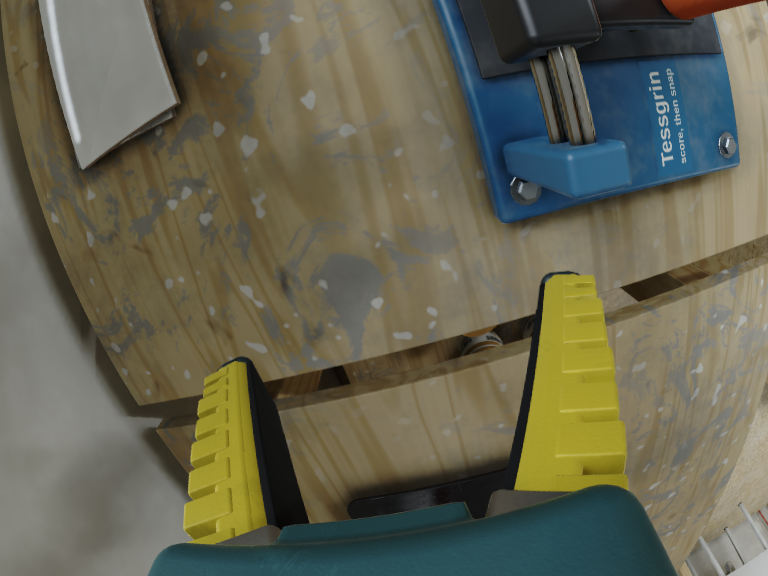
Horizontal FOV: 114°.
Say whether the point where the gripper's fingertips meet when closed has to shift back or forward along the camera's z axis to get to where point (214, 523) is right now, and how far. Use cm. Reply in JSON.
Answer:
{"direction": "back", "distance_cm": 7.2}

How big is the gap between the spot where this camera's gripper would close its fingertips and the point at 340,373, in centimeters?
122.5

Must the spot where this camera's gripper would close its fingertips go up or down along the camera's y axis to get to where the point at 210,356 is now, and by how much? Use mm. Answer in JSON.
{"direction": "down", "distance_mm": 34}

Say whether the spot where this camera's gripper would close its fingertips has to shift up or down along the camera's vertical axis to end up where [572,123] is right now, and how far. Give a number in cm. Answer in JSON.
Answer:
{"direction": "up", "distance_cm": 8.7}

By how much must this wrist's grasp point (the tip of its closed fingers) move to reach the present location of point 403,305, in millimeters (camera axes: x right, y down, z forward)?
(9, -11, 137)

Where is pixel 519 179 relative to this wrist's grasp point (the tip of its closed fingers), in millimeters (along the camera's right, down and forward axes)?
(76, -88, 78)

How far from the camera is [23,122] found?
0.217m

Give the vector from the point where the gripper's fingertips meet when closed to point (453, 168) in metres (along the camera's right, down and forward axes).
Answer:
(0.040, -0.100, 0.100)

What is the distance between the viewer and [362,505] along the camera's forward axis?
1.106 feet

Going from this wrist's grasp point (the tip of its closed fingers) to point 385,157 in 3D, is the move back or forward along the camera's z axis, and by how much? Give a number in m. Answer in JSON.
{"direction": "forward", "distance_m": 0.098}

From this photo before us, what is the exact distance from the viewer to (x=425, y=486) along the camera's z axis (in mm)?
331

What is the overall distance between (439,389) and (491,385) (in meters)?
0.043

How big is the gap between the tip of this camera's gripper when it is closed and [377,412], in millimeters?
192

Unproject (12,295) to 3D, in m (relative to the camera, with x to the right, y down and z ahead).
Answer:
(-0.390, 0.008, 0.273)

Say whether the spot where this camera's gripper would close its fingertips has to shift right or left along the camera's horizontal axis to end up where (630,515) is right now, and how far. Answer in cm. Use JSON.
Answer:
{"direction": "right", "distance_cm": 2.5}

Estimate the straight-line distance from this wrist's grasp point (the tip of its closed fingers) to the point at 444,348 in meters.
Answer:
0.838

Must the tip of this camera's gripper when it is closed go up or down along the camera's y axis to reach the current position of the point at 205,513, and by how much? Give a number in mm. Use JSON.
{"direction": "down", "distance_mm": 25}

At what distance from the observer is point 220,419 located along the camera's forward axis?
0.101 m

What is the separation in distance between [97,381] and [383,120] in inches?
17.11

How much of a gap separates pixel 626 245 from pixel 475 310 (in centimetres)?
12.9
